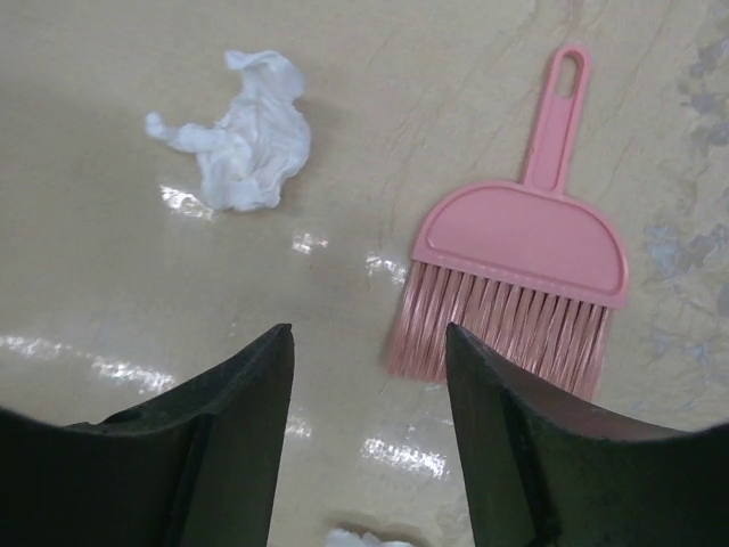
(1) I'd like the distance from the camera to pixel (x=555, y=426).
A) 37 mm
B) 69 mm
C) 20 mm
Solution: B) 69 mm
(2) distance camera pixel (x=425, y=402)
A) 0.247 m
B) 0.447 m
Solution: A) 0.247 m
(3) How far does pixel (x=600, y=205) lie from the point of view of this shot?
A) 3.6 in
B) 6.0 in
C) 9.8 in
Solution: C) 9.8 in
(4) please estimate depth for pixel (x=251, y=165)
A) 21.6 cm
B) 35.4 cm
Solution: A) 21.6 cm
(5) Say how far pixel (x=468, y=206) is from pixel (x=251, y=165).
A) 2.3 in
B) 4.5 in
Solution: B) 4.5 in
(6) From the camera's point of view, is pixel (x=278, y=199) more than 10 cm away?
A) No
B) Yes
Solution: B) Yes
